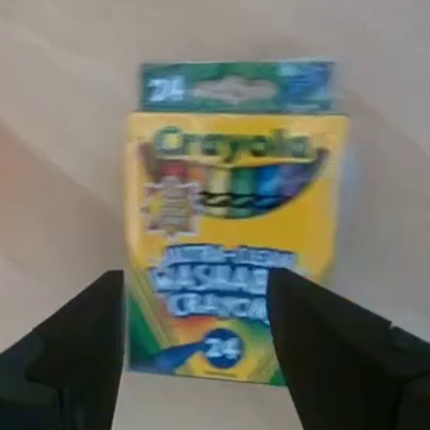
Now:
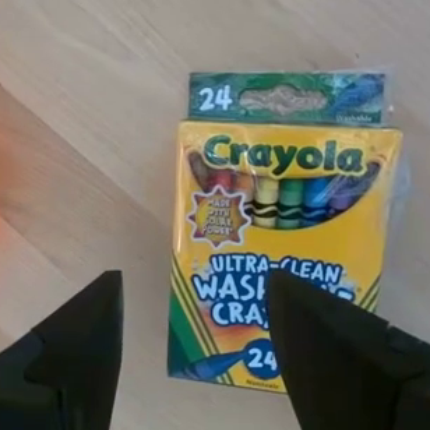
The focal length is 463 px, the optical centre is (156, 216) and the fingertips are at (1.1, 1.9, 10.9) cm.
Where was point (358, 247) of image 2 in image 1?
[309, 234]
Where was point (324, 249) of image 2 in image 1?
[276, 236]
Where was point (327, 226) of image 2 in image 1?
[278, 214]
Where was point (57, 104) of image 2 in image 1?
[9, 99]
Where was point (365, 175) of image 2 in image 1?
[314, 162]
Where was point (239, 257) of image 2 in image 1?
[195, 248]
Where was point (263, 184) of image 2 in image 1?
[214, 174]
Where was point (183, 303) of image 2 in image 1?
[139, 296]
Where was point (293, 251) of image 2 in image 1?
[247, 240]
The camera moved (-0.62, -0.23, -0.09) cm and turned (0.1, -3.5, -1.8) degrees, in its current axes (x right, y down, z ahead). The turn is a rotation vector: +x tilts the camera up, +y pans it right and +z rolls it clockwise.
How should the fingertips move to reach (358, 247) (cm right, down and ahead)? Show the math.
In image 1: (309, 234)
Lens distortion: small
With the camera's turn undone = (309, 234) rotated by (-0.1, 3.5, 1.8) degrees = (340, 241)
Disparity in x = 340 - 358 = -18 px
Pixels from centre = 340 - 156 = 184 px
Depth = (focal length * move right - pixels from centre * move ahead) / disparity = (463 * (-0.62) - 184 * (-0.09)) / (-18) = (-287.06 - (-16.56)) / (-18) = -270.5 / (-18) = 15.0 cm
Right of the camera = (x - centre x) * depth / focal length = (358 - 156) * 15.0 / 463 = 6.5 cm
Down from the camera = (y - centre y) * depth / focal length = (247 - 216) * 15.0 / 463 = 1.0 cm
Offset = (right, down, depth) - fingertips = (6.5, 1.0, 15.0) - (1.1, 1.9, 10.9) = (5.4, -0.9, 4.1) cm
If I closed now, would that point be between the fingertips? no
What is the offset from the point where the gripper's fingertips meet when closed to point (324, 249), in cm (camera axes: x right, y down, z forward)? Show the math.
In image 1: (276, 236)
Lens distortion: small
With the camera's turn undone = (276, 236) rotated by (-0.1, 3.5, 1.8) degrees = (306, 241)
Disparity in x = 306 - 324 = -18 px
Pixels from centre = 306 - 156 = 150 px
Depth = (focal length * move right - pixels from centre * move ahead) / disparity = (463 * (-0.62) - 150 * (-0.09)) / (-18) = (-287.06 - (-13.5)) / (-18) = -273.56 / (-18) = 15.2 cm
Right of the camera = (x - centre x) * depth / focal length = (324 - 156) * 15.2 / 463 = 5.5 cm
Down from the camera = (y - centre y) * depth / focal length = (249 - 216) * 15.2 / 463 = 1.1 cm
Offset = (right, down, depth) - fingertips = (5.5, 1.1, 15.2) - (1.1, 1.9, 10.9) = (4.4, -0.8, 4.3) cm
If I closed now, would that point be between the fingertips? no
